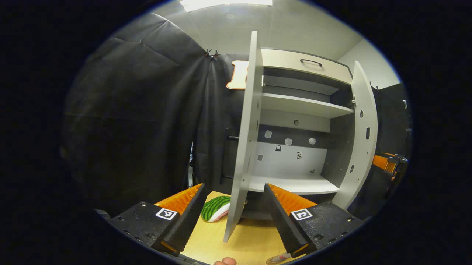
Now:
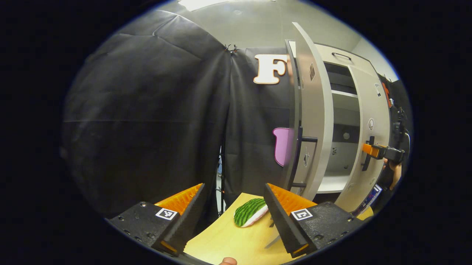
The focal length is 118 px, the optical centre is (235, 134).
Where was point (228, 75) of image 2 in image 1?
[204, 80]
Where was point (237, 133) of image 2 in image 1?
[207, 134]
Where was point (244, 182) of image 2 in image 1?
[214, 180]
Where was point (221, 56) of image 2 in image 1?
[200, 61]
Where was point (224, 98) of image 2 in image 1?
[197, 101]
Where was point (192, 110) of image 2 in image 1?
[166, 112]
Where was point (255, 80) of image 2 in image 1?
[228, 85]
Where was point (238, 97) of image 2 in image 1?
[211, 100]
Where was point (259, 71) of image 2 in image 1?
[233, 77]
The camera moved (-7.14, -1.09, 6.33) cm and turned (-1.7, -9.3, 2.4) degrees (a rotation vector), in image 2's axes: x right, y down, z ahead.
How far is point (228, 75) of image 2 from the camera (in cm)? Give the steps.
Match in image 1: (204, 80)
Lens distortion: too large to triangulate
Depth by eye ~ 70.8 cm
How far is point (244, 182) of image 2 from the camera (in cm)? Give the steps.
Match in image 1: (214, 180)
Lens distortion: too large to triangulate
Depth by eye ~ 78.1 cm
